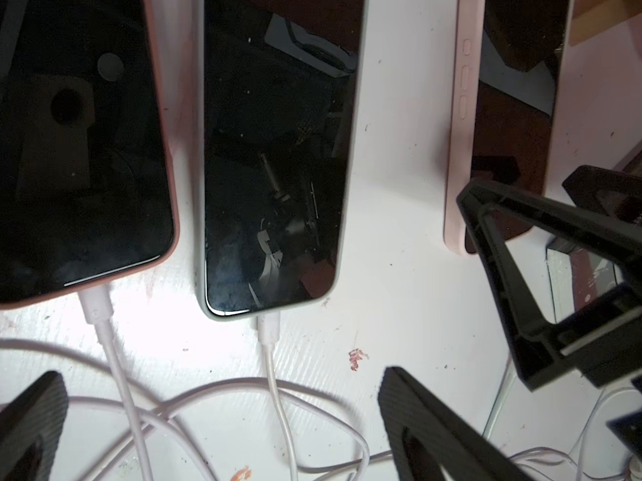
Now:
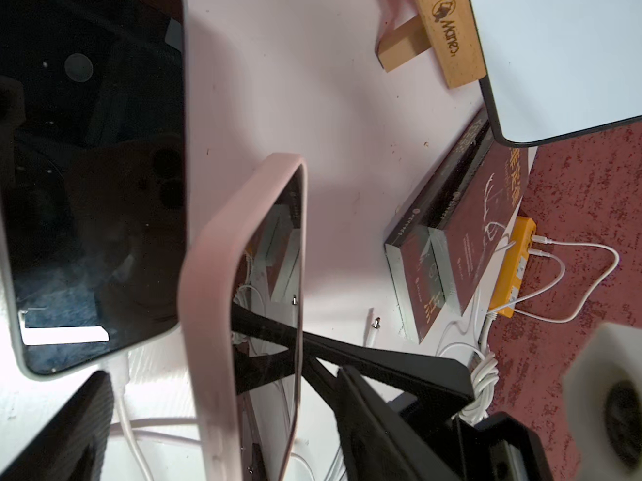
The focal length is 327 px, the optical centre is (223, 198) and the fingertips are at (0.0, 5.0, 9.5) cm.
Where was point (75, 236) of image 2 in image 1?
[253, 195]
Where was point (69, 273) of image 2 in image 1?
[245, 229]
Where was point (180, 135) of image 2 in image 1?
[350, 109]
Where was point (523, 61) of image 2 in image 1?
out of view
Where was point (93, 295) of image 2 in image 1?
[260, 252]
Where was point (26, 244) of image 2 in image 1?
[218, 197]
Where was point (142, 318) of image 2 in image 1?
[296, 282]
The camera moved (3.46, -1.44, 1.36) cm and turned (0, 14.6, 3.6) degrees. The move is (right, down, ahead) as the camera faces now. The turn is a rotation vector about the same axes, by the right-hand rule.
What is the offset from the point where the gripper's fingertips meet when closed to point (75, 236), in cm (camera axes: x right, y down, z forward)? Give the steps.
In image 1: (253, 195)
Lens distortion: small
Corrected for the turn = (253, 195) rotated by (0, -14.6, -3.6) degrees = (169, 196)
Shift in x = 169 − 75 = 94 px
Pixels from centre = 169 − 223 = -54 px
Depth = (focal length × move right − pixels from centre × move ahead) ÷ shift = (327 × 3.46 − (-54) × 1.36) ÷ 94 = (1131.42 − (-73.44)) ÷ 94 = 1204.86 ÷ 94 = 12.8 cm
Right of the camera = (x − centre x) × depth ÷ focal length = (75 − 223) × 12.8 ÷ 327 = -5.8 cm
Down from the camera = (y − centre y) × depth ÷ focal length = (236 − 198) × 12.8 ÷ 327 = 1.5 cm
Offset = (right, down, depth) − fingertips = (-5.8, 1.5, 12.8) − (0.0, 5.0, 9.5) = (-5.8, -3.5, 3.3) cm
Is that point where the fingertips would close? no
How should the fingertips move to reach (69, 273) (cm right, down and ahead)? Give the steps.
In image 1: (245, 229)
Lens distortion: small
Corrected for the turn = (245, 229) rotated by (0, -14.6, -3.6) degrees = (163, 231)
Shift in x = 163 − 69 = 94 px
Pixels from centre = 163 − 223 = -60 px
Depth = (focal length × move right − pixels from centre × move ahead) ÷ shift = (327 × 3.46 − (-60) × 1.36) ÷ 94 = (1131.42 − (-81.6)) ÷ 94 = 1213.02 ÷ 94 = 12.9 cm
Right of the camera ≈ -6.1 cm
Down from the camera ≈ 2.8 cm
Offset = (right, down, depth) − fingertips = (-6.1, 2.8, 12.9) − (0.0, 5.0, 9.5) = (-6.1, -2.2, 3.4) cm
Is that point where the fingertips would close? no
